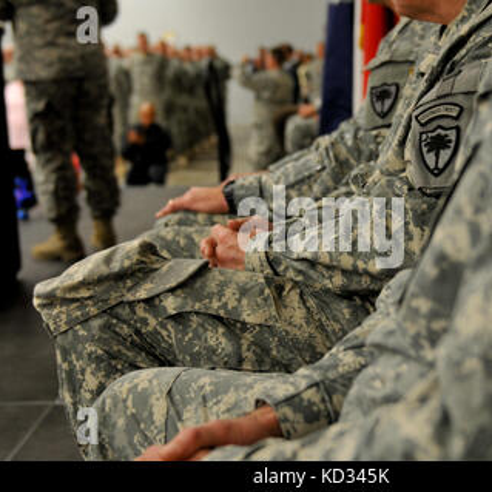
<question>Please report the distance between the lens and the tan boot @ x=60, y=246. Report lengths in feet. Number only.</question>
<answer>15.8</answer>
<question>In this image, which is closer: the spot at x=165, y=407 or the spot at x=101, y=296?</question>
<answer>spot at x=165, y=407</answer>
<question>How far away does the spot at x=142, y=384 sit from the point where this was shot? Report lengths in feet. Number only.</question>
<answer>6.6</answer>
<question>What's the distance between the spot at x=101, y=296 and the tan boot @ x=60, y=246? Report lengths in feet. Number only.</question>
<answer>8.6</answer>
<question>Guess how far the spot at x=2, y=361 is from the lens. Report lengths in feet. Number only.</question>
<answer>11.7</answer>
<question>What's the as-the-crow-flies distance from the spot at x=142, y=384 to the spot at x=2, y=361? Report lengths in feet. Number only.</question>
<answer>5.6</answer>
